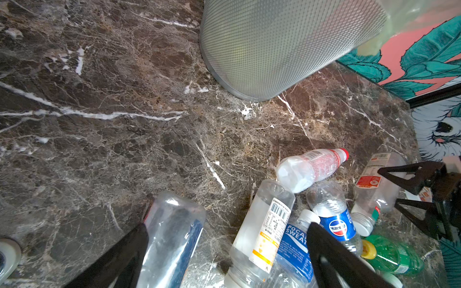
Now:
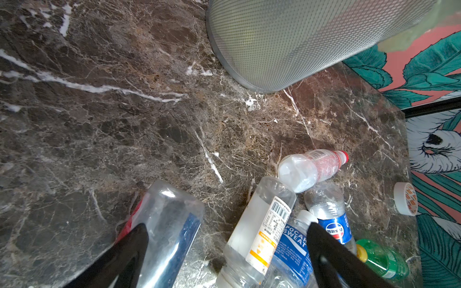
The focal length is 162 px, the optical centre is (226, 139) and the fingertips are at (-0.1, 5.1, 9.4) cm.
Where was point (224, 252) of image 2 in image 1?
[230, 253]
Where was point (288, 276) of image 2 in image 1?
[292, 273]
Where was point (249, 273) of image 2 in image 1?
[254, 271]
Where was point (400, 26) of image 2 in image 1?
[367, 35]
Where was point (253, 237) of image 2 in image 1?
[255, 238]
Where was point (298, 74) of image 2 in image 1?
[289, 81]
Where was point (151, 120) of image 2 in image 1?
[156, 138]
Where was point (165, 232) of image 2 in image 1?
[169, 236]
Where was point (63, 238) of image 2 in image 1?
[87, 248]
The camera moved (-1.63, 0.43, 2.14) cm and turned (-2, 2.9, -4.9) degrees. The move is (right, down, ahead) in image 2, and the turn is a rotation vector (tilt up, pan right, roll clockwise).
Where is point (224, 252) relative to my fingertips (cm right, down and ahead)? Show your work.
Match in image 1: (230, 253)
Lens distortion: small
Corrected for the turn = (230, 253) rotated by (2, -2.9, 4.9) degrees = (213, 244)
Parallax in x = 213 - 224 = -11 px
Pixels from centre = 213 - 226 = -13 px
Depth = (focal length · move right - pixels from centre · move ahead) / parallax = (162 · (-1.63) - (-13) · 2.14) / (-11) = (-264.06 - (-27.82)) / (-11) = -236.24 / (-11) = 21.5 cm
Right of the camera ≈ -0.2 cm
Down from the camera ≈ 14.1 cm
Offset = (right, down, depth) - fingertips = (-0.2, 14.1, 21.5) - (-0.1, 5.1, 9.4) = (-0.1, 9.0, 12.1) cm
Would closing now pinch that exact spot? no
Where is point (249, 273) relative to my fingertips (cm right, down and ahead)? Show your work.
Match in image 1: (254, 271)
Lens distortion: small, but non-square pixels can throw off triangulation
Depth ≈ 19.1 cm
Right of the camera ≈ 2.8 cm
Down from the camera ≈ 14.8 cm
Offset = (right, down, depth) - fingertips = (2.8, 14.8, 19.1) - (-0.1, 5.1, 9.4) = (2.9, 9.7, 9.7) cm
Would closing now pinch that exact spot? no
